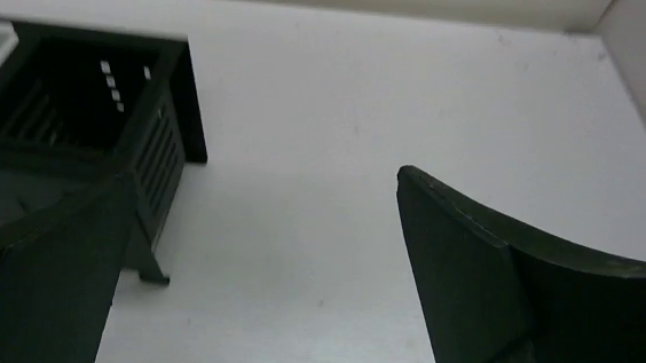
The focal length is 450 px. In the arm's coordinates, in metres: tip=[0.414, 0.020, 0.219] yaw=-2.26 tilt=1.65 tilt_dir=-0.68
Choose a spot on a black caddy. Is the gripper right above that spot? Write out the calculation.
Black caddy: pixel (85, 117)
Where the gripper would land: (261, 355)
Gap right in the picture ≈ -0.128 m
Gap up in the picture ≈ 0.132 m
Picture right, in the arm's axes = (cos(yaw), sin(yaw)) = (cos(-2.26), sin(-2.26)) = (-0.636, -0.772)
Picture up, in the arm's axes = (-sin(yaw), cos(yaw)) = (0.772, -0.636)
Move = gap right × picture right + gap up × picture up = -0.128 × (-0.636, -0.772) + 0.132 × (0.772, -0.636) = (0.183, 0.015) m
New position = tip + move = (0.414, 0.020) + (0.183, 0.015) = (0.597, 0.035) m
Distance to move = √(0.183² + 0.015²) = 0.184 m
Lined up (within 0.02 m)? 0.184 ≥ 0.02, so no
